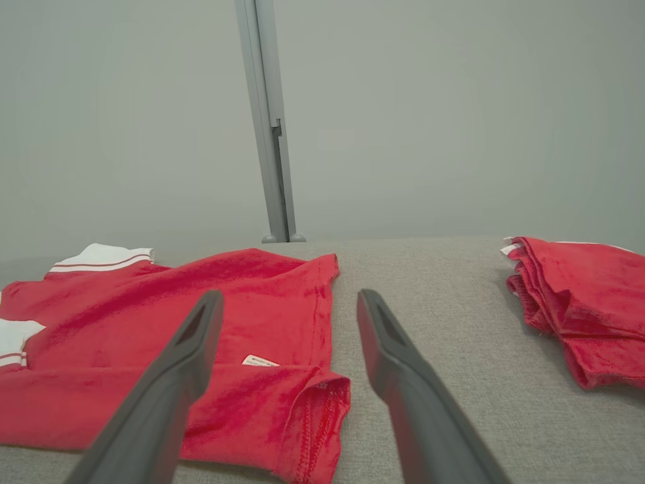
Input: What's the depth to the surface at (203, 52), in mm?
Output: I'd say 666 mm.
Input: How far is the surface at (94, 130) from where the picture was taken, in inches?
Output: Depth: 28.9 in.
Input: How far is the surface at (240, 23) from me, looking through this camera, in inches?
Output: That's 25.5 in.
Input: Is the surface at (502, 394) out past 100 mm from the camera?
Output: yes
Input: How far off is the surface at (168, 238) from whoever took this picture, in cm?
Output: It's 83.7 cm away.
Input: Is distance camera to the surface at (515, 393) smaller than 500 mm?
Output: yes
